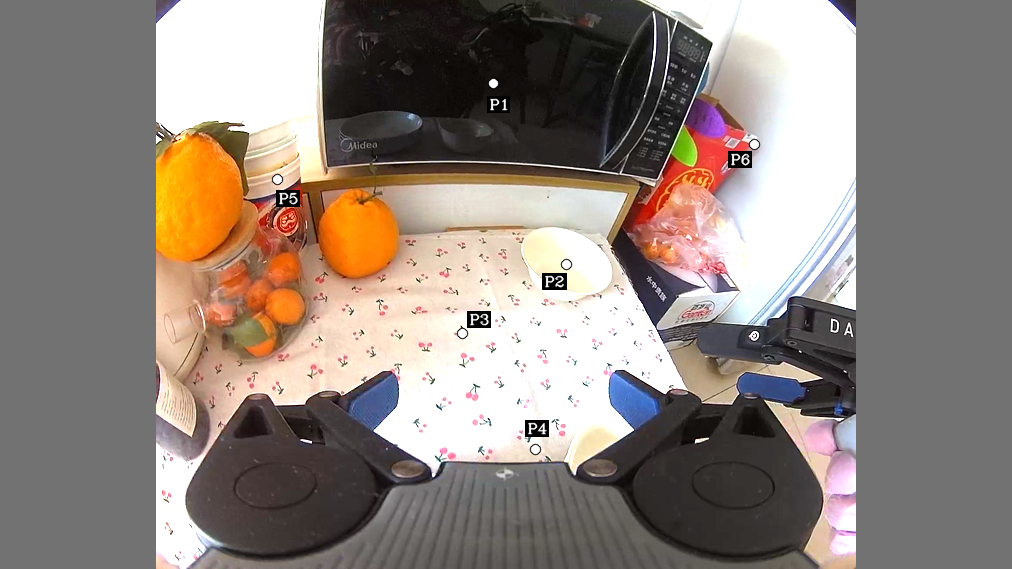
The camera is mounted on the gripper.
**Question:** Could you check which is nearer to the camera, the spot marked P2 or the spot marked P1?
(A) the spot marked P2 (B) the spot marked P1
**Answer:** B

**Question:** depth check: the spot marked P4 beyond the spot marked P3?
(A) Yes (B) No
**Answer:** B

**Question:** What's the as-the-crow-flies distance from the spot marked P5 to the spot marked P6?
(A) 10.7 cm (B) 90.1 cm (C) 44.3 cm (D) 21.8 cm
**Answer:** B

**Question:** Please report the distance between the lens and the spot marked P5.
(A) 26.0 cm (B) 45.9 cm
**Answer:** A

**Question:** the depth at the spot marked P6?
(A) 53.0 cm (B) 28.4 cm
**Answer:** A

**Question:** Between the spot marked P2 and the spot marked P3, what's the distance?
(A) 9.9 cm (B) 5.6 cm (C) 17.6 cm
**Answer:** C

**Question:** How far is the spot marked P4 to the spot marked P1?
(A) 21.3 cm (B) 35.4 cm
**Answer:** B

